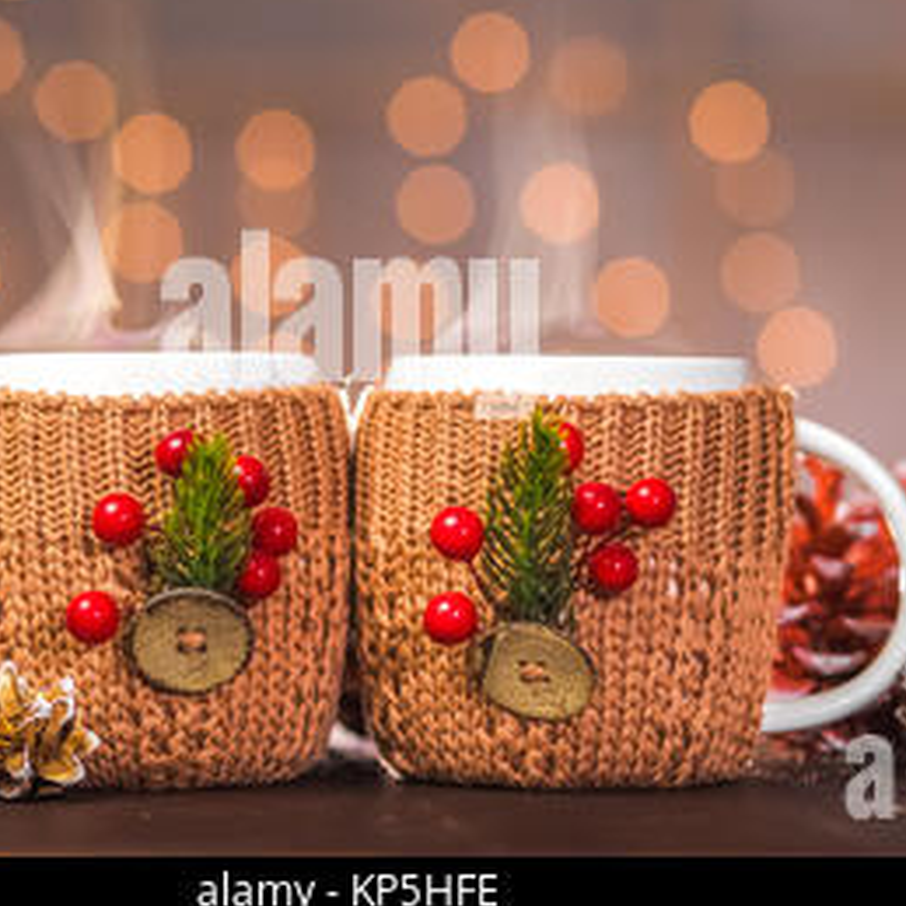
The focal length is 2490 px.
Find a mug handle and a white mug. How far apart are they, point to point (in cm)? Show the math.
Mug handle: at (904, 606), depth ≈ 54.6 cm
White mug: at (8, 376), depth ≈ 54.2 cm
Offset across the image ≈ 20.2 cm
Depth offset = 54.6 − 54.2 = 0.4 cm
Straight-line distance = √(offset across the image² + depth offset²) = √(20.2² + 0.4²) = 20.2 cm
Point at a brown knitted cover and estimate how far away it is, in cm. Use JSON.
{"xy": [50, 554], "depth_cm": 53.3}
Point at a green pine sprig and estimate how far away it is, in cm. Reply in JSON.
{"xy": [529, 526], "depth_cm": 52.8}
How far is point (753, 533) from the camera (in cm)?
54.5
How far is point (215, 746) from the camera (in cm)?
53.3
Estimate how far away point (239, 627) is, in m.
0.529
